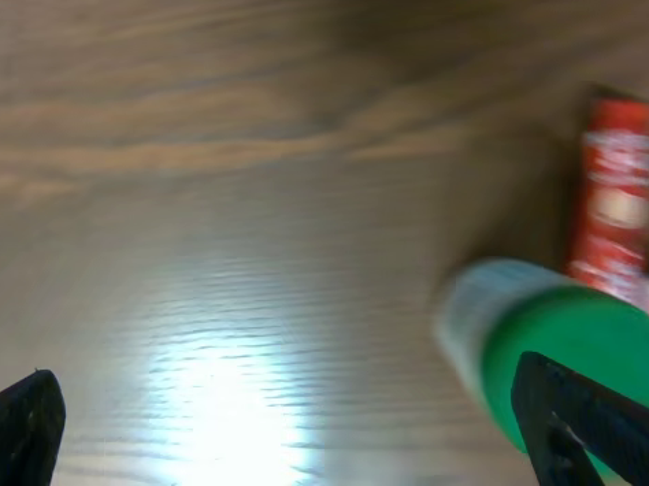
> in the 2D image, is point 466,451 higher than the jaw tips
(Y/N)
N
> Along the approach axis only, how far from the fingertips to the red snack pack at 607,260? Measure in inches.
4.5
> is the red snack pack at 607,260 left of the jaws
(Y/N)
N
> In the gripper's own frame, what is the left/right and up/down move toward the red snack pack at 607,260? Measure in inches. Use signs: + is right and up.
[6.2, -1.0]
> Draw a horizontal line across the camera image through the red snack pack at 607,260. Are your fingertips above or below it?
below
